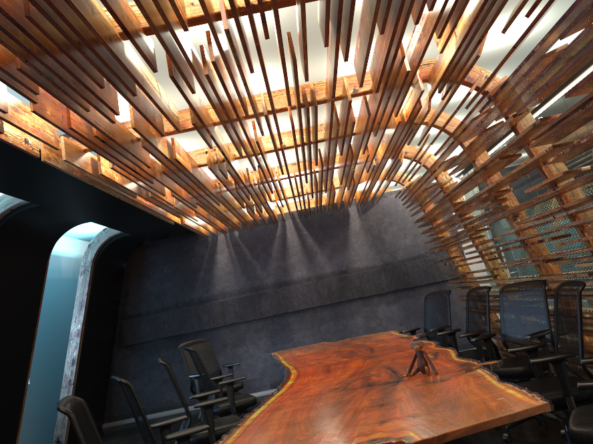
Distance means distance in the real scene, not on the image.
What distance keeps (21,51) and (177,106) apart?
2979 mm

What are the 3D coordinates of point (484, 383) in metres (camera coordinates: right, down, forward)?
(1.09, 0.92, 3.63)

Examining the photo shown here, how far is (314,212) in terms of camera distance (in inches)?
445

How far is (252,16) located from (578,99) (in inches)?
177

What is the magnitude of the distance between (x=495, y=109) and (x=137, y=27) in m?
3.01

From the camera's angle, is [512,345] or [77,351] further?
[77,351]

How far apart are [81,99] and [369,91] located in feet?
8.19

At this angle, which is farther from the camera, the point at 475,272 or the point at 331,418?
the point at 475,272

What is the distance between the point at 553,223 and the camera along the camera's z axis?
297 inches

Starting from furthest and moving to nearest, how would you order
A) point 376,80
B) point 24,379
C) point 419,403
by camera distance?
1. point 24,379
2. point 376,80
3. point 419,403

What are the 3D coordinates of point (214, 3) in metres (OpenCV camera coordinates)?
(-0.46, -1.22, 3.13)

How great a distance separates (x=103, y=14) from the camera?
2.89m

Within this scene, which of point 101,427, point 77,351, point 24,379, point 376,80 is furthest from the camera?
point 101,427

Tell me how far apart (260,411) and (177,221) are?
502 centimetres

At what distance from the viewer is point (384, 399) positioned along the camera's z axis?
3.76 metres

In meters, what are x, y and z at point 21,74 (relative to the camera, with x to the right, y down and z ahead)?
(-1.52, -0.81, 3.11)

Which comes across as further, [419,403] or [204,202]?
[204,202]

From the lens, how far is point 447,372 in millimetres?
4269

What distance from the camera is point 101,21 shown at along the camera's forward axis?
112 inches

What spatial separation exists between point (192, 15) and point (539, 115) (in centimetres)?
530

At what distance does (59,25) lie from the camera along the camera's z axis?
2602mm

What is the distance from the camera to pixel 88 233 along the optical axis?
39.2ft

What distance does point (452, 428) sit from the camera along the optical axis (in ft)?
9.17
